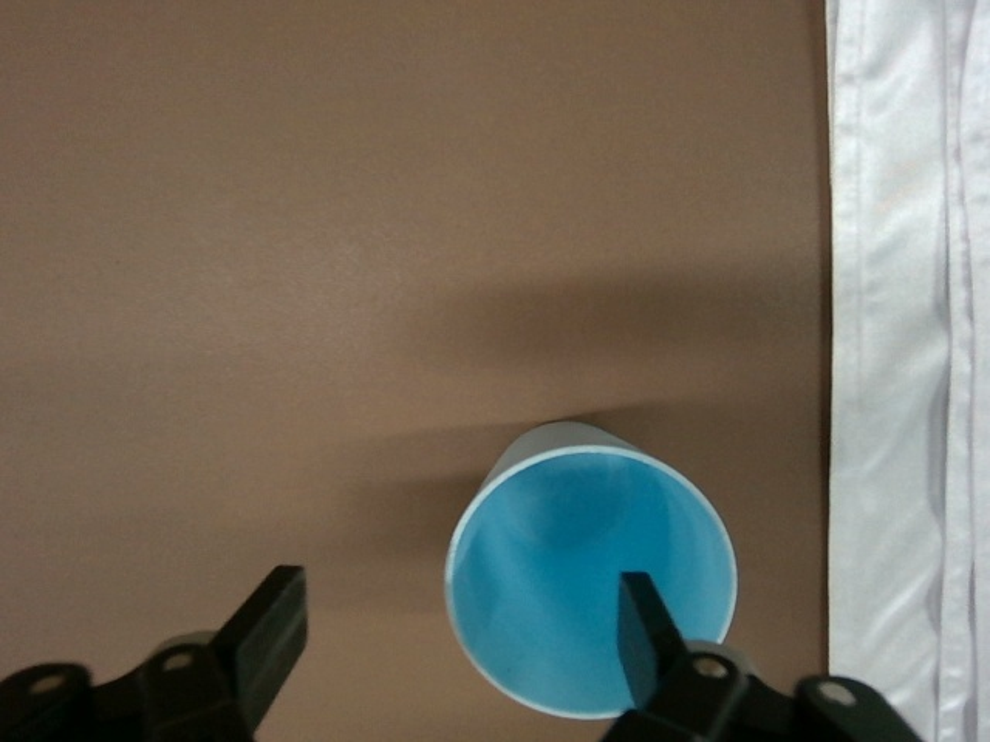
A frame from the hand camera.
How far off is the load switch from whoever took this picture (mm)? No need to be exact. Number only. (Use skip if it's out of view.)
skip
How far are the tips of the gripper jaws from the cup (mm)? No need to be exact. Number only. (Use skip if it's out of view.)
84
